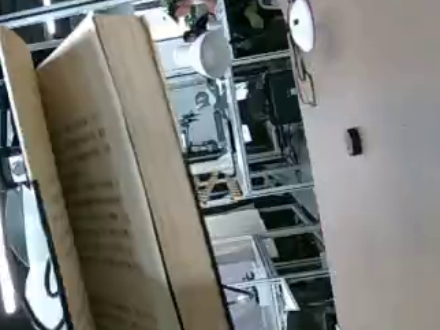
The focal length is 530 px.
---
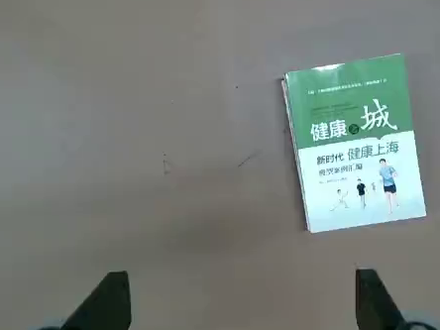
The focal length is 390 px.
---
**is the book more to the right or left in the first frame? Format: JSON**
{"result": "left"}

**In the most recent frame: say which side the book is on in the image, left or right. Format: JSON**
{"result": "right"}

